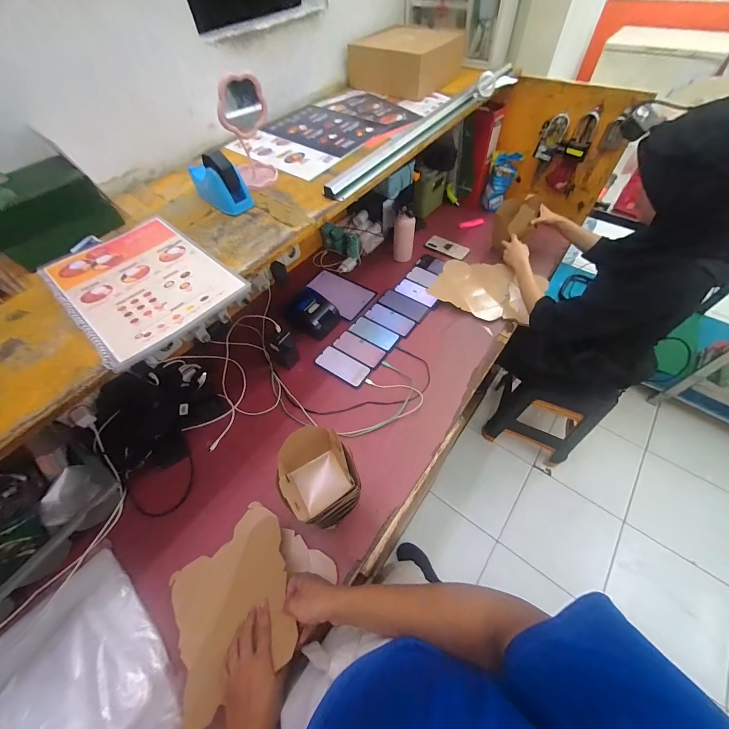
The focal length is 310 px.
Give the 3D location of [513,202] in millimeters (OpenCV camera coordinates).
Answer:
(525, -567, 1078)

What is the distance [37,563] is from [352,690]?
67.5 cm

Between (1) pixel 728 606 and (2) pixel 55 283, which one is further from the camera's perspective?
(1) pixel 728 606

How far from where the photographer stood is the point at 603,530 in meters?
1.365

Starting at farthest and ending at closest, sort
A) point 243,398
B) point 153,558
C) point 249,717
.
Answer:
point 243,398, point 153,558, point 249,717

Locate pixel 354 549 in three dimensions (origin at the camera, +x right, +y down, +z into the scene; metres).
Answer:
(-0.021, 0.400, 0.661)

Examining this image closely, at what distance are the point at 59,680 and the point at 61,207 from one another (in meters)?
0.818

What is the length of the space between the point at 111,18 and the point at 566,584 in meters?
2.142

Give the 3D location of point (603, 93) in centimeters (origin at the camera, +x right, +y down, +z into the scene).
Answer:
(75.1, -84.9, 96.3)

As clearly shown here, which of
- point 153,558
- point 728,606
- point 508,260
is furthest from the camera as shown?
point 728,606

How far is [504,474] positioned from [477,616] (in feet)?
4.235

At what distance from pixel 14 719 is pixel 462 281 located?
139.9cm

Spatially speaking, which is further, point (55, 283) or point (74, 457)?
point (74, 457)

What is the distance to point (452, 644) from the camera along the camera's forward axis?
0.371 meters

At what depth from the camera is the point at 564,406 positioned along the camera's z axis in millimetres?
1210

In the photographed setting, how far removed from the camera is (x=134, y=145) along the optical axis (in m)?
0.689

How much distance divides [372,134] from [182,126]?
0.465 metres

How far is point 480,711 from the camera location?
1.071 feet

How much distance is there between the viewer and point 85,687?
531 mm

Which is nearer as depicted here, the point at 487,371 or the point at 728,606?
the point at 487,371

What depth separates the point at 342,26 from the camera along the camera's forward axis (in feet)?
3.069

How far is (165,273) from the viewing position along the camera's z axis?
540 mm

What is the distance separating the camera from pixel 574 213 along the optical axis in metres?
1.207
